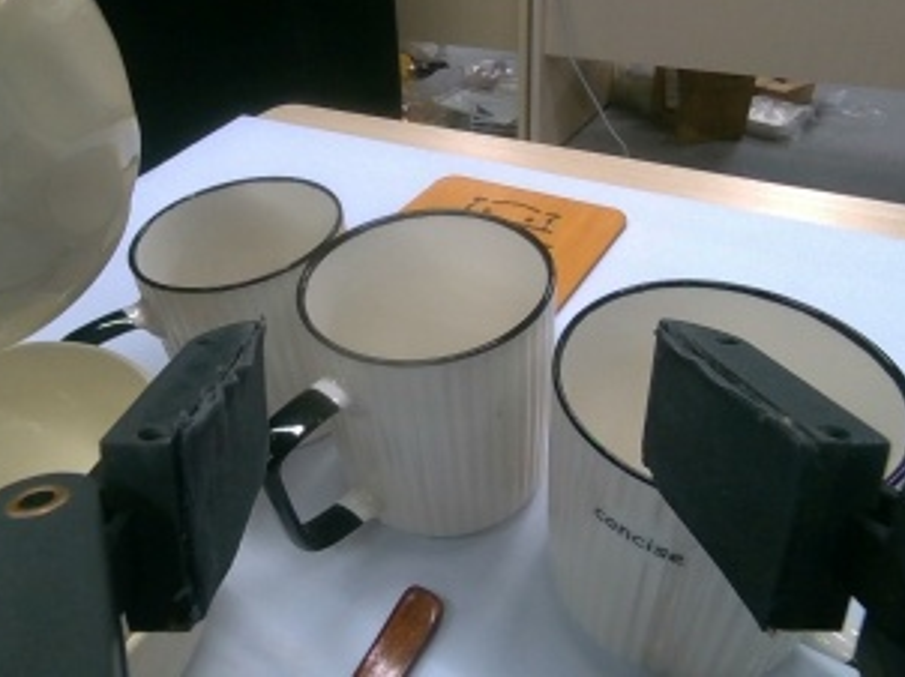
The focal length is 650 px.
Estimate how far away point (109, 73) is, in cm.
13.7
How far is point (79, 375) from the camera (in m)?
0.219
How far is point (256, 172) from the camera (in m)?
0.530
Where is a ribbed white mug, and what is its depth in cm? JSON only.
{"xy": [427, 289], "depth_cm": 26.5}
